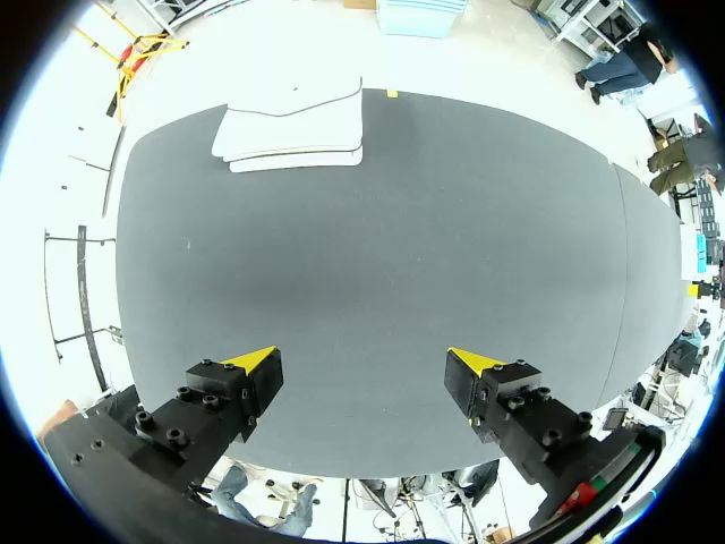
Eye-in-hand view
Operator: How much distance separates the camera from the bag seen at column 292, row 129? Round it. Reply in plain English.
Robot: From the viewpoint of this photo, the bag seen at column 292, row 129 is 24 cm away.
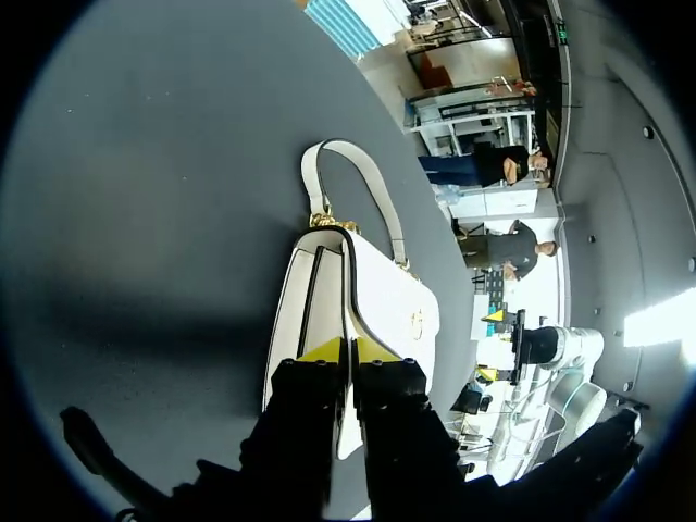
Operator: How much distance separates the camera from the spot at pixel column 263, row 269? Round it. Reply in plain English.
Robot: From the viewpoint of this photo, the spot at pixel column 263, row 269 is 14 cm away.
